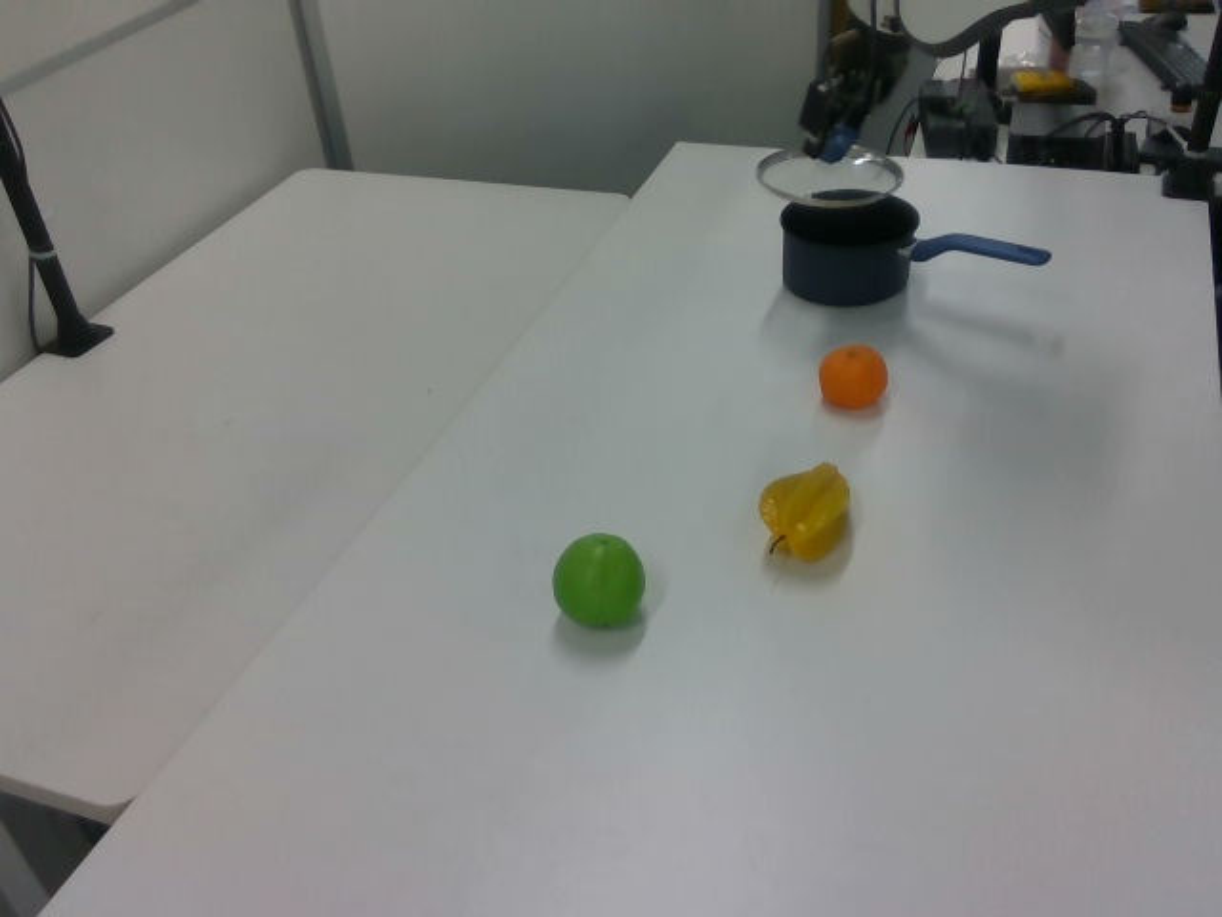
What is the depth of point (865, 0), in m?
1.173
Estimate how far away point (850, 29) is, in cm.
121.4
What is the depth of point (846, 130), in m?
1.367
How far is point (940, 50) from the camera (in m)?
1.062
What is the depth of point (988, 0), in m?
1.008
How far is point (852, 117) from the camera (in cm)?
135.1
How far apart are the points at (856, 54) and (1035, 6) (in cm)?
25.7
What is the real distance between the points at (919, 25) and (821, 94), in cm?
19.9
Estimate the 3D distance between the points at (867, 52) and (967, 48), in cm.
17.9
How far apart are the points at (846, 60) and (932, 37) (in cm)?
19.3
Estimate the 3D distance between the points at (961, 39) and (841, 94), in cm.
23.0
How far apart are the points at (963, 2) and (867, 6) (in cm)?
17.4
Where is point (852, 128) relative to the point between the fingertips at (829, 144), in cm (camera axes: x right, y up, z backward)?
2.7, 1.9, -0.4
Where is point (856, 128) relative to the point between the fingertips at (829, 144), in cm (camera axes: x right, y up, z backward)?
3.1, 1.8, 0.1
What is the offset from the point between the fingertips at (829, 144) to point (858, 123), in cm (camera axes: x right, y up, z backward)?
3.2, 2.2, 0.7
